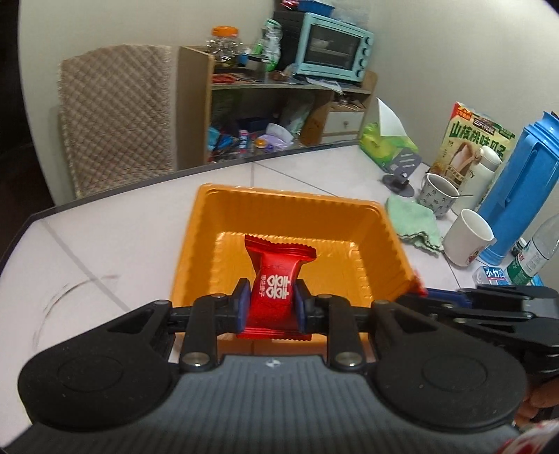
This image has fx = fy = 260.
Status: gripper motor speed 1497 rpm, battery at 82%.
### Looking at this photo, what's the depth of pixel x=293, y=119 in centimetres? A rough figure will do. Number only.
123

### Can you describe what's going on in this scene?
A black gripper is holding a small red packet above a shallow orange tray on a shiny white table. Cups, a cloth and various containers are gathered on the right side of the table. Behind it there is a cluttered shelf and a beige quilted panel.

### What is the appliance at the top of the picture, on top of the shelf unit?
A toaster oven or microwave

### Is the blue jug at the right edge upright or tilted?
Tilted

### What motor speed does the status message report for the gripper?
The gripper motor speed is 1497 rpm.

### I want to know how far the green cloth seen at x=414, y=224 is from the empty orange tray seen at x=210, y=224. Measure in centimetres. A rough figure will do. Number only.
36

